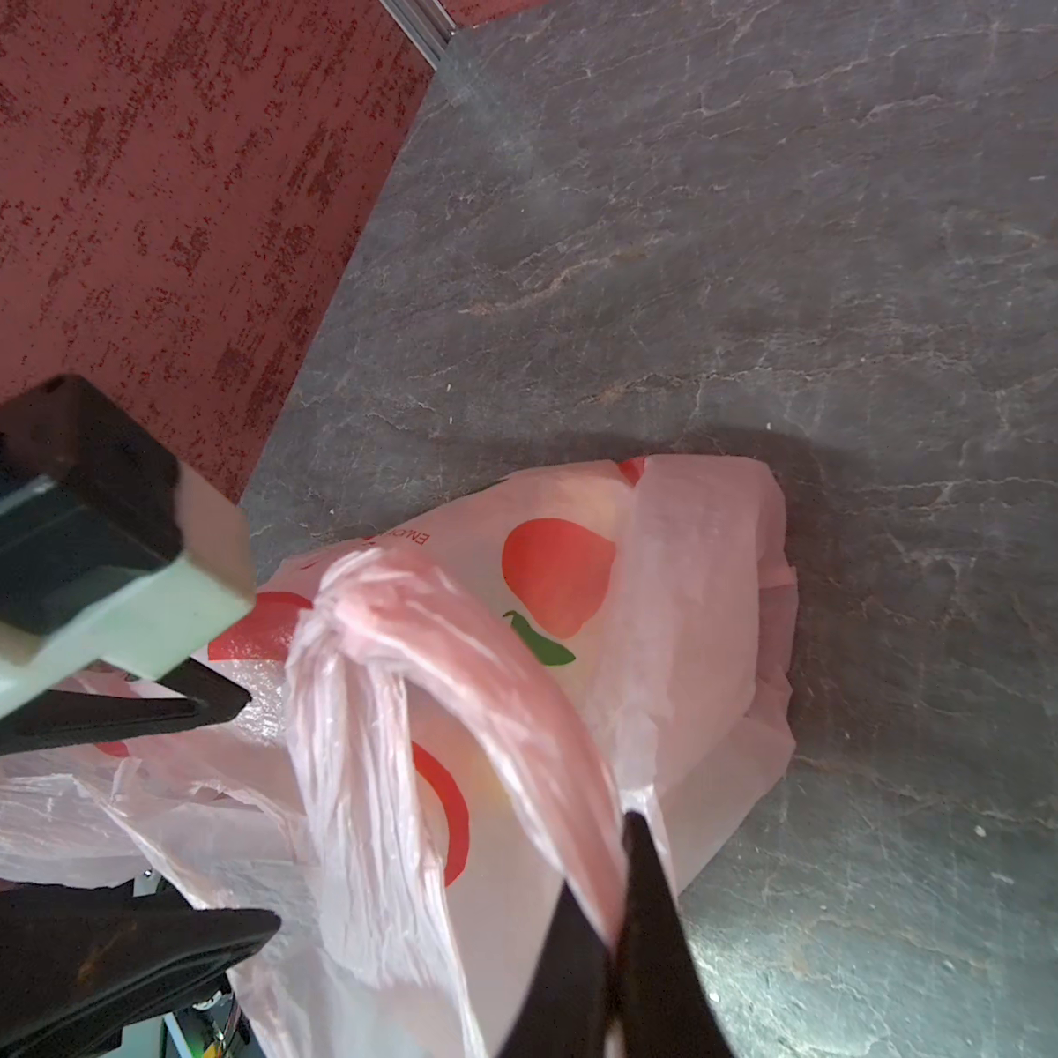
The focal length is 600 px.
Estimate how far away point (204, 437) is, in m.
0.601
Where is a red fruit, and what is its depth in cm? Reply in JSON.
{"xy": [560, 556], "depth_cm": 26.5}
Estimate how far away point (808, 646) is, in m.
0.272
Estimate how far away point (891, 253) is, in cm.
30.7
